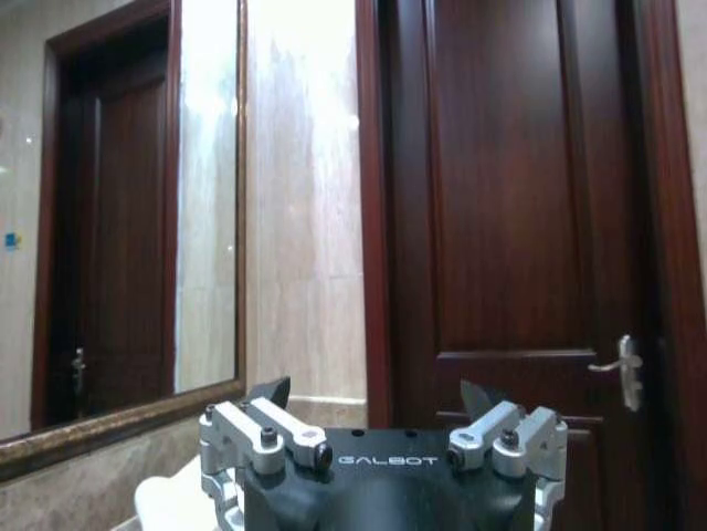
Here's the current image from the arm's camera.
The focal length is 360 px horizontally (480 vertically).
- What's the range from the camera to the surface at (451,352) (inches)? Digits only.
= 42.2
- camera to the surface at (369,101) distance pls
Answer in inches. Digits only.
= 42.4
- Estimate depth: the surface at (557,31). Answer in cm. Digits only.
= 102.8
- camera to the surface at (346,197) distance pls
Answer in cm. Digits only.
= 113.3
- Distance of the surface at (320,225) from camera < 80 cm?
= No
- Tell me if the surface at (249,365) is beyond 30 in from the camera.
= Yes
